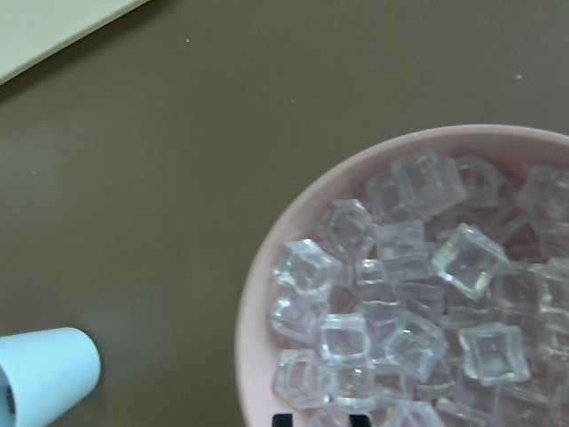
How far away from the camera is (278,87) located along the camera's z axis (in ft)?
0.941

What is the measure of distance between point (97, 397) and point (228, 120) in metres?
0.246

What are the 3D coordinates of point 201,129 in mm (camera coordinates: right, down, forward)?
(-61, -62, 305)

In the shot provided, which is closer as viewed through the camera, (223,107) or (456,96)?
(456,96)

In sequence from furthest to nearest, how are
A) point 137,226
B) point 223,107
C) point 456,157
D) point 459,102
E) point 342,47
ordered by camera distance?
point 137,226, point 223,107, point 342,47, point 459,102, point 456,157

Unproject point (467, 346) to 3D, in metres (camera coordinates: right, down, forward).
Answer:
(0.092, 0.067, 0.207)

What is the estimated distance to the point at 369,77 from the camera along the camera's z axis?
0.878 ft

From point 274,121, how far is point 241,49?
0.059 metres

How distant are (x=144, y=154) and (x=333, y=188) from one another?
0.597ft

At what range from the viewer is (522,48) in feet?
0.788

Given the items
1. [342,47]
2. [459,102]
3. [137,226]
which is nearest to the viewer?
[459,102]

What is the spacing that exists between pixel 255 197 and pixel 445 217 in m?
0.133

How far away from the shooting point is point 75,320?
34.1cm

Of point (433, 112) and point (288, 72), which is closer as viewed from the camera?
point (433, 112)

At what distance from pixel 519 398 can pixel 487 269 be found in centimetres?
6.5

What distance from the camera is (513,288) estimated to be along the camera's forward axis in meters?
0.201

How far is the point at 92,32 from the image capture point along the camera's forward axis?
13.23 inches

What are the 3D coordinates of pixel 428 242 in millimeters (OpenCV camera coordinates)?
(73, 15, 209)

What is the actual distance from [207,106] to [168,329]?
0.170m

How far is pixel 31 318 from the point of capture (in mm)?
356

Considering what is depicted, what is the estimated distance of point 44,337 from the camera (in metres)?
0.301

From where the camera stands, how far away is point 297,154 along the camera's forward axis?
28.2cm

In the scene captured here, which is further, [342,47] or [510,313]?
[342,47]
